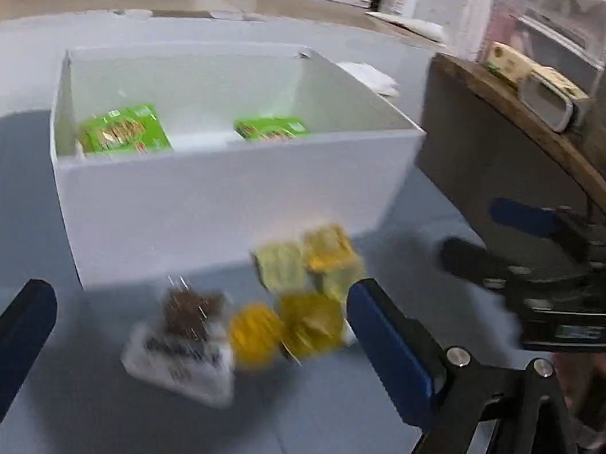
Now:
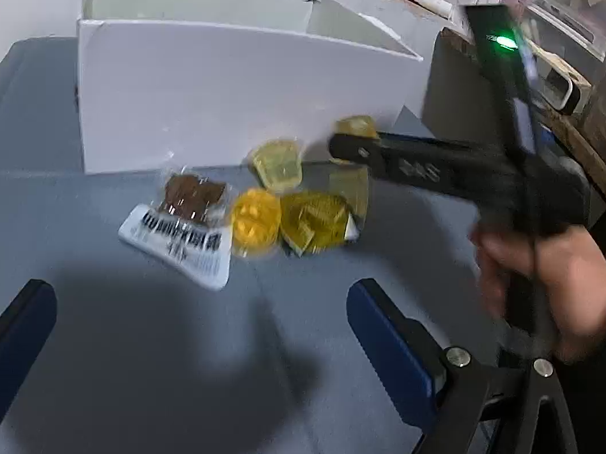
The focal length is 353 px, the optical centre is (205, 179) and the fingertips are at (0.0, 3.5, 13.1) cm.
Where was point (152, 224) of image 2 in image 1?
[153, 346]
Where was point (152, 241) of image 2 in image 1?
[155, 366]
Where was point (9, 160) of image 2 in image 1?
[4, 277]
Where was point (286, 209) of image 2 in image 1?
[286, 325]
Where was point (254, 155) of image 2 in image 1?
[252, 256]
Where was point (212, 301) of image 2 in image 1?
[216, 416]
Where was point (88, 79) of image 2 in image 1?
[71, 213]
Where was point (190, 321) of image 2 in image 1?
[194, 436]
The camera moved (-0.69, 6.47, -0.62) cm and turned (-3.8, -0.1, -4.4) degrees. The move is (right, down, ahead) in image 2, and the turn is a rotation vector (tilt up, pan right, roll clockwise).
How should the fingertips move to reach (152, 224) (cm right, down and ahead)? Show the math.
Same point in image 1: (153, 346)
Lens distortion: too large to triangulate
Estimated depth: about 22.4 cm
Right of the camera = (x - centre x) * depth / focal length = (152 - 205) * 22.4 / 353 = -3.4 cm
Down from the camera = (y - centre y) * depth / focal length = (224 - 179) * 22.4 / 353 = 2.9 cm
From the fingertips = (right, down, depth) - fingertips = (-3.4, 2.9, 22.4) - (0.0, 3.5, 13.1) = (-3.4, -0.6, 9.3) cm
Between the fingers? no
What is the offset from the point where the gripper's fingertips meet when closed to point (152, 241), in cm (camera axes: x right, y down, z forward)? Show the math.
Same point in image 1: (155, 366)
Lens distortion: too large to triangulate
Estimated depth: about 21.4 cm
Right of the camera = (x - centre x) * depth / focal length = (152 - 205) * 21.4 / 353 = -3.2 cm
Down from the camera = (y - centre y) * depth / focal length = (241 - 179) * 21.4 / 353 = 3.8 cm
From the fingertips = (right, down, depth) - fingertips = (-3.2, 3.8, 21.4) - (0.0, 3.5, 13.1) = (-3.2, 0.3, 8.3) cm
Between the fingers? no
